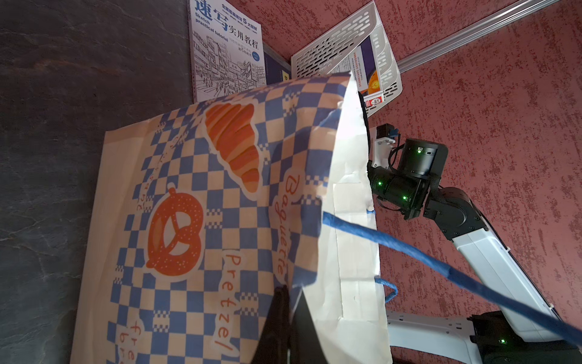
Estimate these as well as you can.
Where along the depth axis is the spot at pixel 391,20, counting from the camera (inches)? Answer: about 23.5 in
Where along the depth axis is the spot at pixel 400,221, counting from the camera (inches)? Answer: about 30.0 in
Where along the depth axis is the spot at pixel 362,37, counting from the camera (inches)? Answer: about 22.0 in
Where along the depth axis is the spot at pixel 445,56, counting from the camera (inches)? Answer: about 28.1 in
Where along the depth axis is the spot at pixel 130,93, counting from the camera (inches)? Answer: about 11.8 in
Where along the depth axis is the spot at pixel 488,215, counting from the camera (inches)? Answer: about 24.5 in
